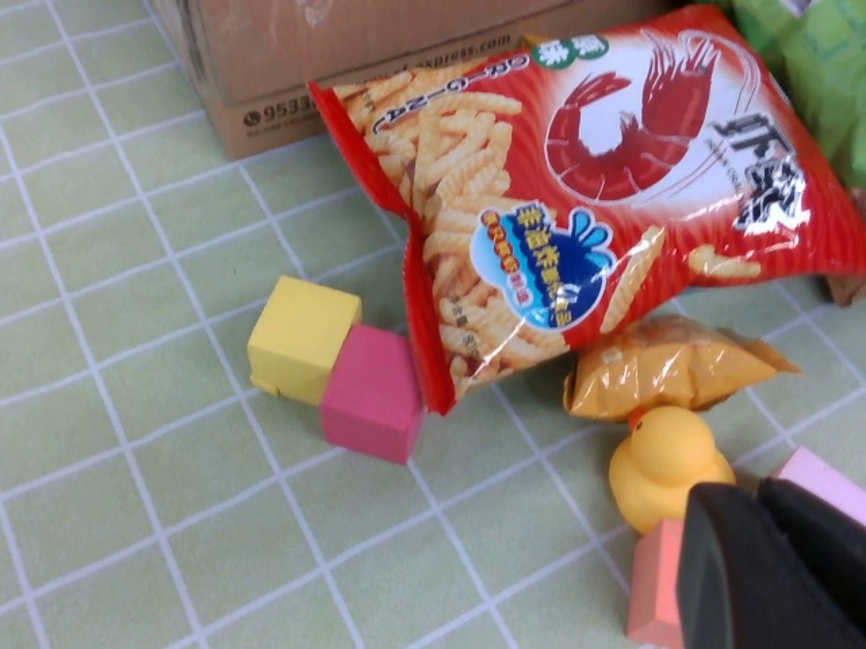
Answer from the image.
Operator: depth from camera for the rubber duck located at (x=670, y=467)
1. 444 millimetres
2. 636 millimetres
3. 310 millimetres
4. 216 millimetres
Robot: 3
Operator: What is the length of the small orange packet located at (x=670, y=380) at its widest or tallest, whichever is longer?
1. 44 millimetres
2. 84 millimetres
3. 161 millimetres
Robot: 2
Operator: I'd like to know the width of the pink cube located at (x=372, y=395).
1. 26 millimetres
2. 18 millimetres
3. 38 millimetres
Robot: 3
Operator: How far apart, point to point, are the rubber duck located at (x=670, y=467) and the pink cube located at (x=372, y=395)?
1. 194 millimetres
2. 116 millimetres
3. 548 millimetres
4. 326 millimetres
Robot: 2
